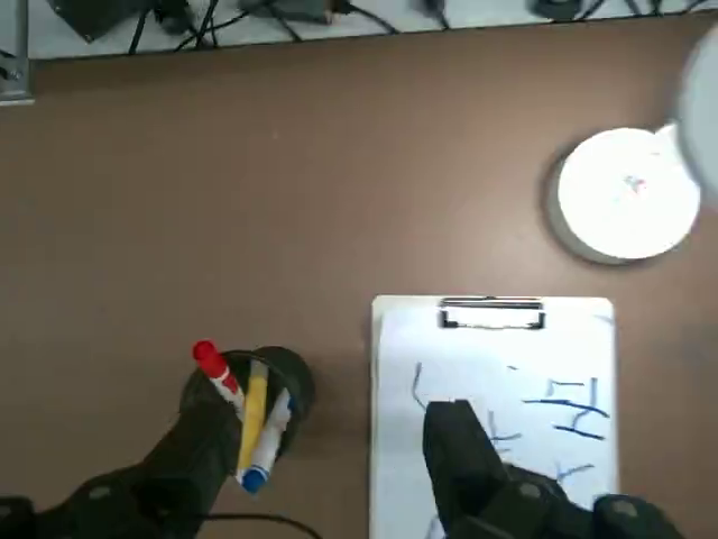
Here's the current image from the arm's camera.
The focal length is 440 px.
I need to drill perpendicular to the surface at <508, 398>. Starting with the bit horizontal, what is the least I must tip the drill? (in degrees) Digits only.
89
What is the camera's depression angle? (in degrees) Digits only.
83
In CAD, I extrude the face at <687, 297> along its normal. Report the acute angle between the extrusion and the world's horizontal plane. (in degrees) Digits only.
90
